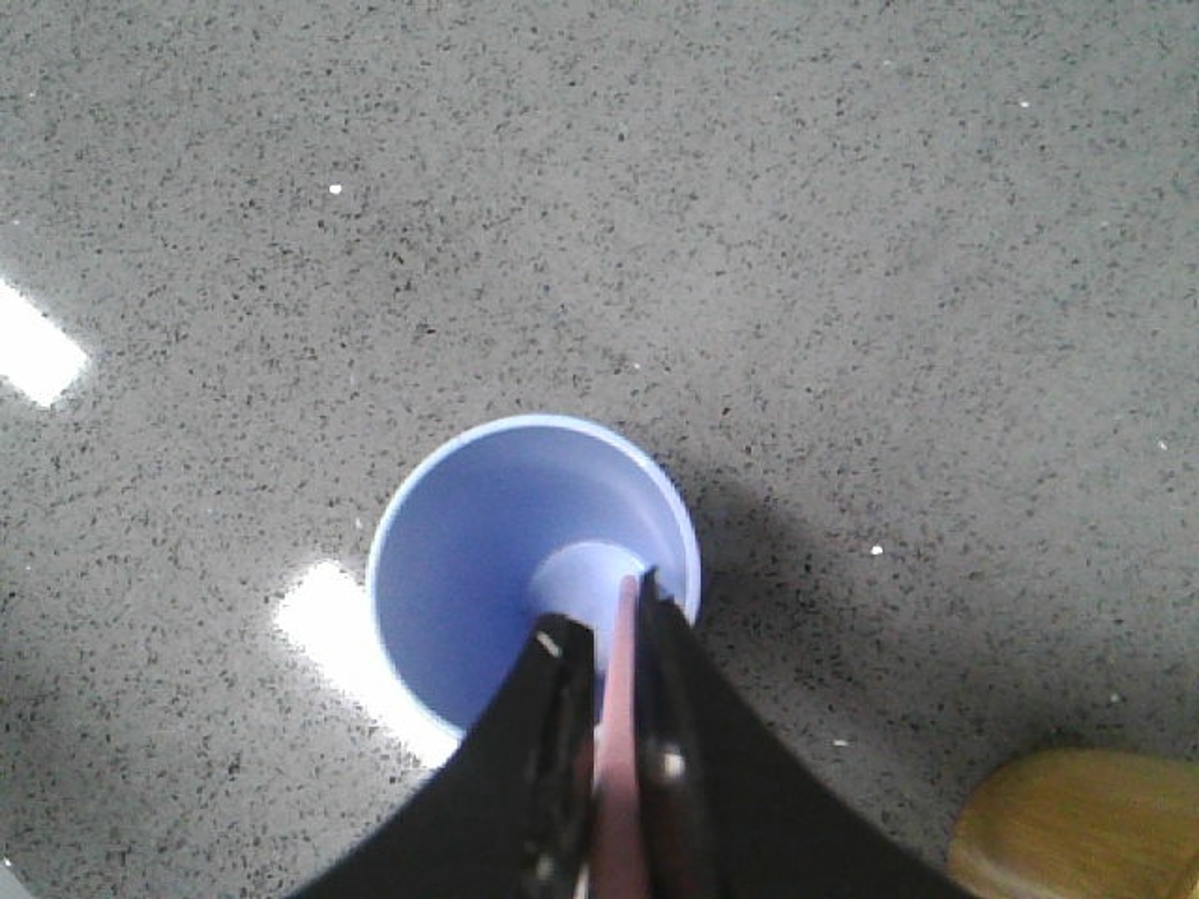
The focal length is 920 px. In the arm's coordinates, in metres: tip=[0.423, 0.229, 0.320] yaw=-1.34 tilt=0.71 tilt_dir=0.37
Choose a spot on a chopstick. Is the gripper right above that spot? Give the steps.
Chopstick: pixel (619, 703)
Where the gripper would land: (689, 725)
Error right in the image ≈ 0.001 m
Error up in the image ≈ -0.003 m
Image right, in the arm's axes = (cos(yaw), sin(yaw)) = (cos(-1.34), sin(-1.34)) = (0.229, -0.973)
Image up, in the arm's axes = (-sin(yaw), cos(yaw)) = (0.973, 0.229)
Move = error right × image right + error up × image up = 0.001 × (0.229, -0.973) + (-0.003) × (0.973, 0.229) = (-0.003, -0.002) m
Target = tip + move = (0.423, 0.229) + (-0.003, -0.002) = (0.420, 0.227) m
Length of the move = √((-0.003)² + (-0.002)²) = 0.004 m
Lined up (within 0.02 m)? 0.004 < 0.02, so yes
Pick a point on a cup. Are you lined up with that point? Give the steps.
Cup: pixel (488, 564)
Where the gripper would land: (689, 725)
Error right in the image ≈ -0.056 m
Error up in the image ≈ 0.045 m
Image right, in the arm's axes = (cos(yaw), sin(yaw)) = (cos(-1.34), sin(-1.34)) = (0.229, -0.973)
Image up, in the arm's axes = (-sin(yaw), cos(yaw)) = (0.973, 0.229)
Move = error right × image right + error up × image up = -0.056 × (0.229, -0.973) + 0.045 × (0.973, 0.229) = (0.031, 0.065) m
Target = tip + move = (0.423, 0.229) + (0.031, 0.065) = (0.454, 0.294) m
Length of the move = √(0.031² + 0.065²) = 0.072 m
Lined up (within 0.02 m)? 0.072 ≥ 0.02, so no
